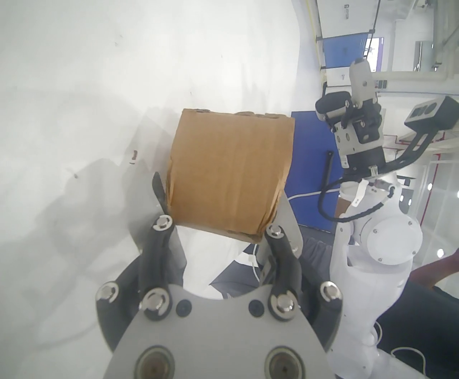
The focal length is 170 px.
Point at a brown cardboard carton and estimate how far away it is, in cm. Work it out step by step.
Pixel: (230, 173)
Edge pixels: (170, 156), (285, 183)
Size in the image = √((285 − 170)² + (183 − 156)²) = 118 px
Physical size ≈ 7.9 cm
Distance = focal length × physical size ÷ size in the image = 170 × 7.9 ÷ 118 = 11.4 cm
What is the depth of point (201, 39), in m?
0.175
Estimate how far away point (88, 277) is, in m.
0.123
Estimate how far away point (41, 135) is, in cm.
8.9
